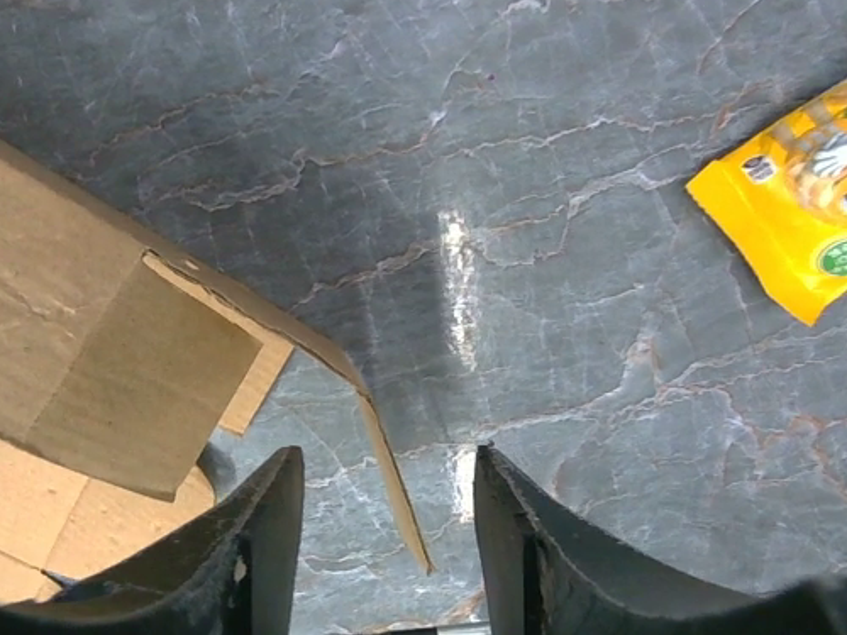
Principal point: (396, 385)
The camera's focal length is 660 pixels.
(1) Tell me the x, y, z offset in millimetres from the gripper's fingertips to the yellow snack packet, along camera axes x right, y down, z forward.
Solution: (141, -81, 58)
